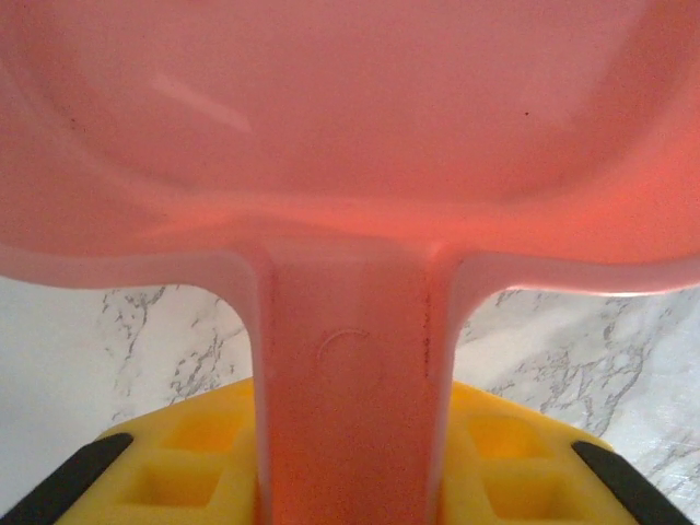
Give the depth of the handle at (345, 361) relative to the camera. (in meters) 0.056 m
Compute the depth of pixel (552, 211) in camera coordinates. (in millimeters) 85 mm
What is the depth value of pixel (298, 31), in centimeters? 8.4 cm
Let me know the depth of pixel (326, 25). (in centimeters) 8.4 cm
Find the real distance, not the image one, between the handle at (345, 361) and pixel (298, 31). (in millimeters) 66 mm
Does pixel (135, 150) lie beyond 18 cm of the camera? No
